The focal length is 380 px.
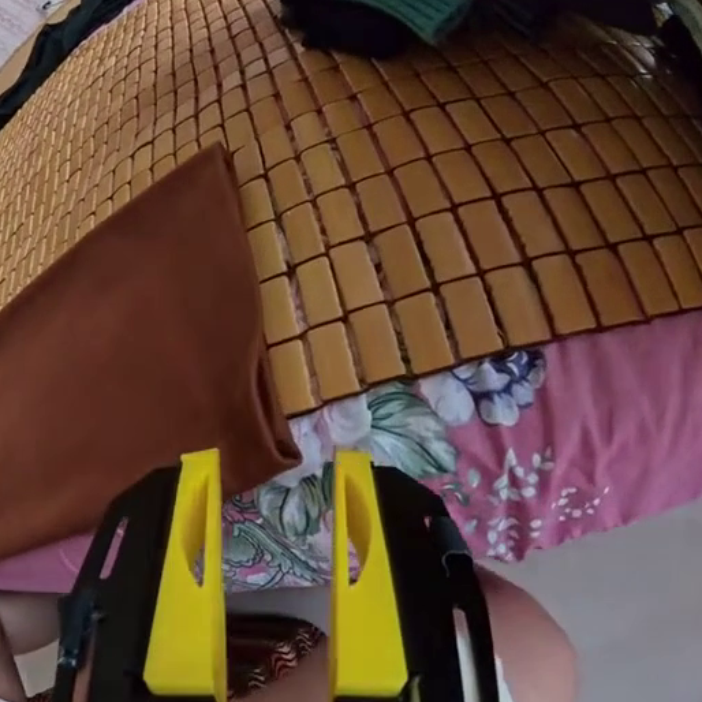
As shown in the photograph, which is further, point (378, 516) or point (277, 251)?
point (277, 251)

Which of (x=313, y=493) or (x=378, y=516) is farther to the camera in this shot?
(x=313, y=493)

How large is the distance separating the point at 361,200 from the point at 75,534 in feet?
0.898

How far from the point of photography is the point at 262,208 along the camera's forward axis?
206mm

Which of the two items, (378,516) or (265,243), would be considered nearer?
(378,516)

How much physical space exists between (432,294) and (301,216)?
0.262 ft

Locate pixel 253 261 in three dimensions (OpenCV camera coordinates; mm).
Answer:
(-49, -48, 197)

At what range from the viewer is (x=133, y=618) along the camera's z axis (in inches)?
1.99

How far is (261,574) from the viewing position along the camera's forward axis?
169mm

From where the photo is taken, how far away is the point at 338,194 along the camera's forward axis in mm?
194

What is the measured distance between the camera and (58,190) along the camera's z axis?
314mm

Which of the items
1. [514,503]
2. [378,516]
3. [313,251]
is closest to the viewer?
[378,516]

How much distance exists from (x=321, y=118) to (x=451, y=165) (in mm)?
87

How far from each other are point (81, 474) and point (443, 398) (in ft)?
0.716

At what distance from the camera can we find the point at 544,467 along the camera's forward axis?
13.8cm

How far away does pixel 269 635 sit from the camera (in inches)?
19.22

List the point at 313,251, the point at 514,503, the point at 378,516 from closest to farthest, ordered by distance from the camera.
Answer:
the point at 378,516
the point at 514,503
the point at 313,251

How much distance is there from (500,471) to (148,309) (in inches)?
7.96

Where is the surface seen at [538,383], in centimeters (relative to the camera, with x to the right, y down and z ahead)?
(7.5, 0.9, 14.7)

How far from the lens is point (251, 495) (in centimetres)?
16.6

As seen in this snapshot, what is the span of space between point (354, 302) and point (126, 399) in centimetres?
13.9

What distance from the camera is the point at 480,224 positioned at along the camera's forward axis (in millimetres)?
169

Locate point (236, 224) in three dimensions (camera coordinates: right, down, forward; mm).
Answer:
(-59, -71, 203)
